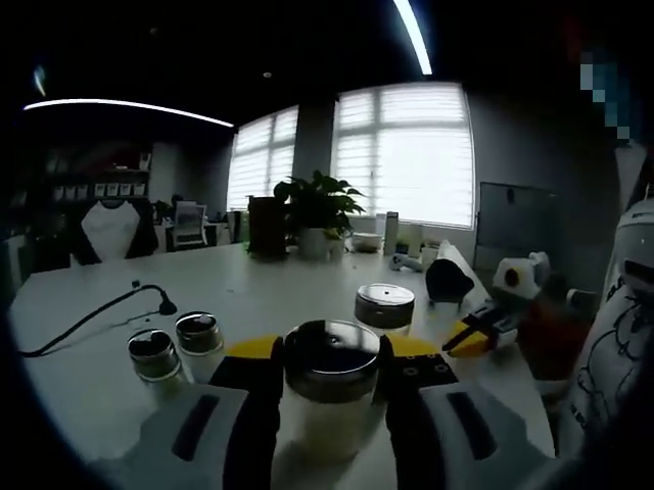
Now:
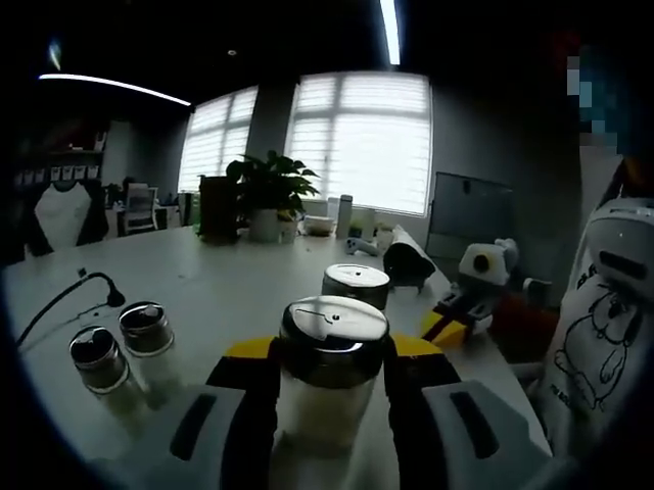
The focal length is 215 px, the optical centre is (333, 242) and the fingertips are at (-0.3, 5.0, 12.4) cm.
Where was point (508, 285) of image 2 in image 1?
[539, 298]
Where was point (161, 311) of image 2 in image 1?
[214, 320]
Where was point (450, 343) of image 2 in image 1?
[470, 353]
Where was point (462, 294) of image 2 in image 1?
[494, 307]
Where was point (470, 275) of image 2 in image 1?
[502, 289]
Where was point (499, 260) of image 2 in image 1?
[528, 274]
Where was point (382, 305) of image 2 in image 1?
[407, 321]
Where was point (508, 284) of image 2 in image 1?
[539, 297]
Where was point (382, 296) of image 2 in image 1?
[408, 313]
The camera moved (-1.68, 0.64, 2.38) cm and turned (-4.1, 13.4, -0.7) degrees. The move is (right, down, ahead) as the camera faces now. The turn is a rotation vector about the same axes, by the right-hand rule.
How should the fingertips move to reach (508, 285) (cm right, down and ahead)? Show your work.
Match in image 1: (539, 298)
Lens distortion: too large to triangulate
Depth by eye ≈ 22.1 cm
Right of the camera ≈ 24.4 cm
Down from the camera ≈ 6.0 cm
From the fingertips = (right, down, depth) − fingertips = (24.4, 6.0, 22.1) − (-0.3, 5.0, 12.4) = (24.7, 1.0, 9.7) cm
Is that point where the fingertips would close? no
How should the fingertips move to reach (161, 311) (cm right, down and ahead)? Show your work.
Match in image 1: (214, 320)
Lens distortion: too large to triangulate
Depth by eye ≈ 12.3 cm
Right of the camera ≈ -13.6 cm
Down from the camera ≈ 5.5 cm
From the fingertips = (right, down, depth) − fingertips = (-13.6, 5.5, 12.3) − (-0.3, 5.0, 12.4) = (-13.3, 0.5, -0.1) cm
Is that point where the fingertips would close? no
